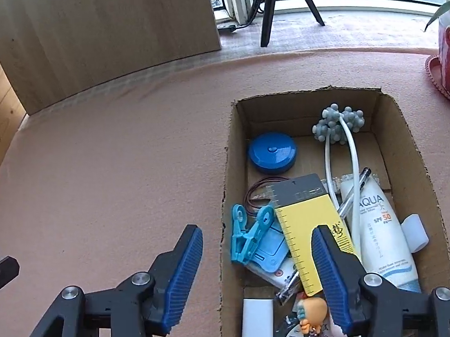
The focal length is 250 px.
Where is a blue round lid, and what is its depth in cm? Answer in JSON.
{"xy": [271, 152], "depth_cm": 25.5}
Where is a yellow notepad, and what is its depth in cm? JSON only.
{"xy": [303, 205], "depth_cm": 20.3}
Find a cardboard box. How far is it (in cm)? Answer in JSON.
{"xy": [385, 143], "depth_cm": 24.2}
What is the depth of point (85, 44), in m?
0.364
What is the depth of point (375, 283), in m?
0.073
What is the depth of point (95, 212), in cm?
26.6
